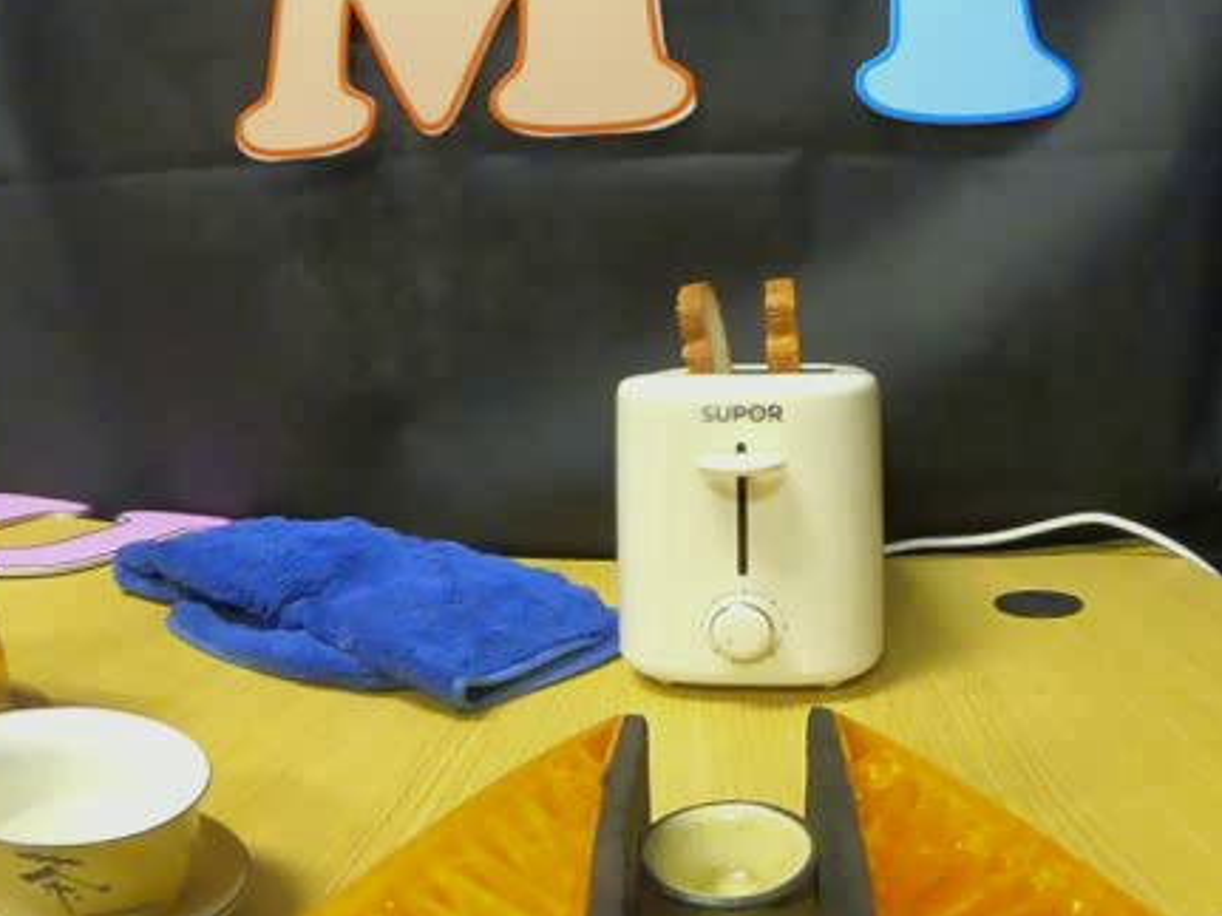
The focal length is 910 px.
- Should a gripper that must stay clear of the white toaster avoid moving left from the white teacup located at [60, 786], as seen by the camera?
(a) no (b) yes
- a
- By the rule that equal-sized things look smaller with distance, which of two equal-sized objects at these positions would seem smallest, the white toaster or the white teacup?
(a) the white teacup (b) the white toaster
- b
- To blur out the part of the blue cloth located at [338, 602] for privacy, which half of the image can stay sharp, left or right?
(a) left (b) right
- b
- Slicing the image top to bottom at a point between the white toaster and the white teacup, would the white teacup be in the left or right half?
(a) right (b) left
- b
- Swinging the camera right or left: which one points it more at the blue cloth located at [338, 602]?
(a) right (b) left
- b
- Cropping slivers off the image's lower edge, which object is lost sooner, the white teacup or the white toaster?
(a) the white teacup (b) the white toaster
- a
